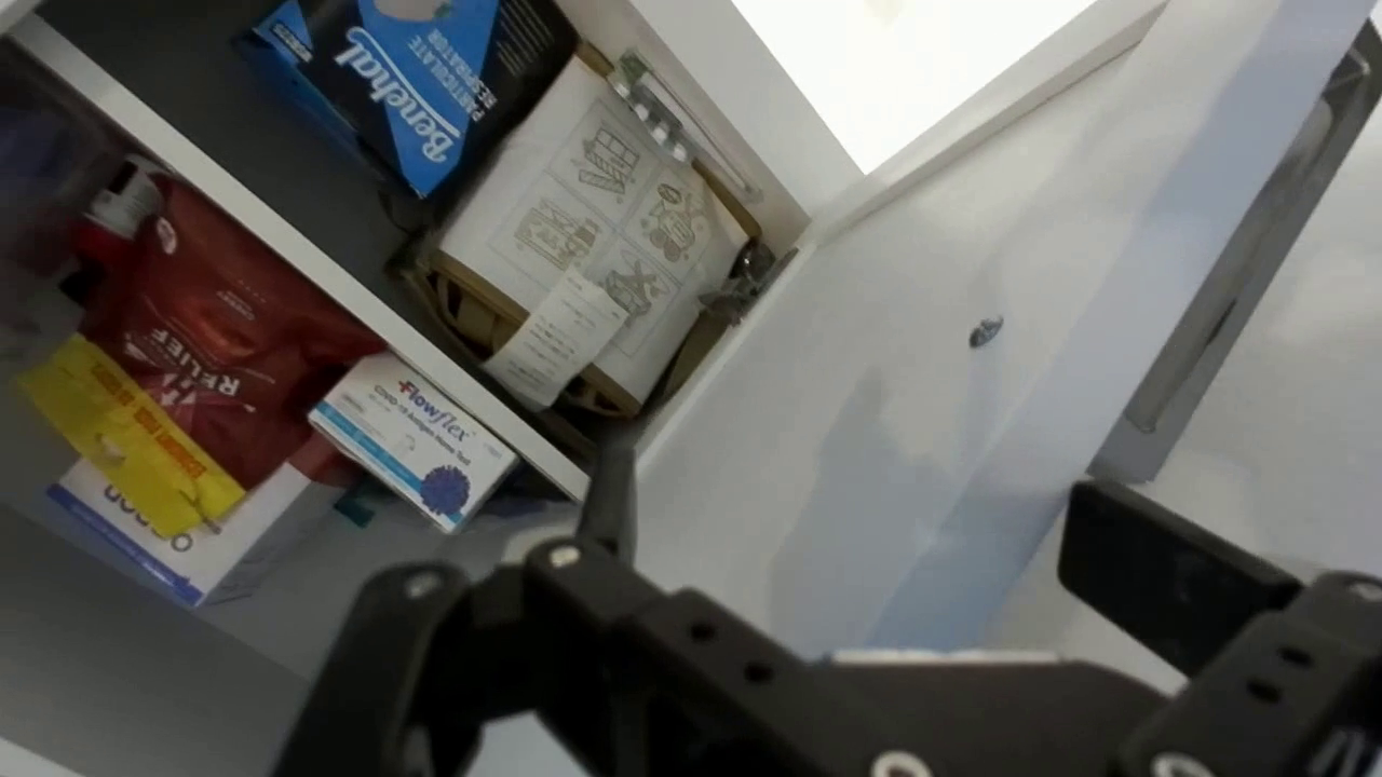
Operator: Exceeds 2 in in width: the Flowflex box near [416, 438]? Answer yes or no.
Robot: yes
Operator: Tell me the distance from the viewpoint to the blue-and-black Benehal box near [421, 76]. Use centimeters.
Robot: 50.7 cm
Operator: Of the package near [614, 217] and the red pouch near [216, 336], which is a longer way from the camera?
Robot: the package
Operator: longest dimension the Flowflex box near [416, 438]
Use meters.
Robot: 0.117 m
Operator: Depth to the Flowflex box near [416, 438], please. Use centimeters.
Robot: 50.4 cm
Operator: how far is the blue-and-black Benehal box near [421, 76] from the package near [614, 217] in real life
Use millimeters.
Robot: 152 mm
